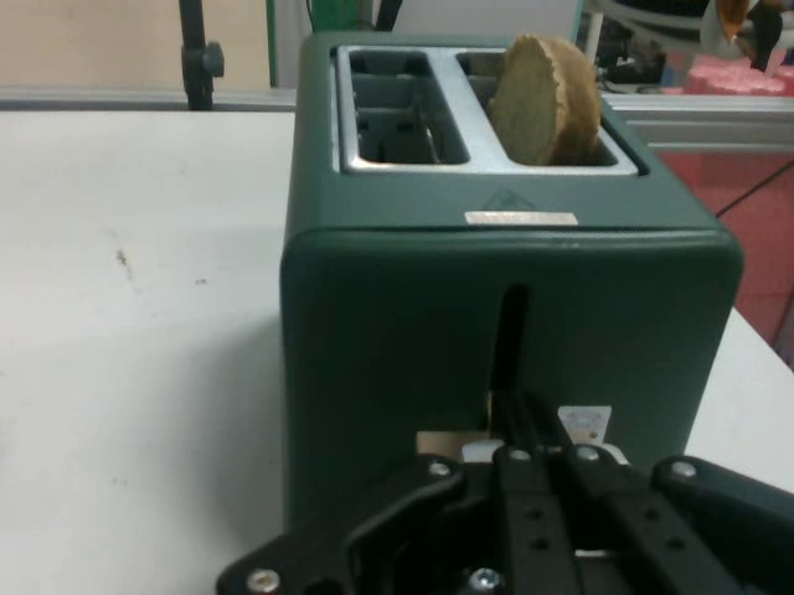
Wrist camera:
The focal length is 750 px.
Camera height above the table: 252 millimeters.
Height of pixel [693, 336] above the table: 129 millimeters.
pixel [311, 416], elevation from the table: 104 millimeters.
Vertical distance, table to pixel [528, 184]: 161 millimeters.
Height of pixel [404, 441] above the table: 92 millimeters.
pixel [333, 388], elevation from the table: 114 millimeters.
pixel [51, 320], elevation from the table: 0 millimeters.
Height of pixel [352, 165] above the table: 162 millimeters.
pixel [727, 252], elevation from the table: 156 millimeters.
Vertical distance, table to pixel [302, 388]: 114 millimeters.
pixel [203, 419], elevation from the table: 0 millimeters.
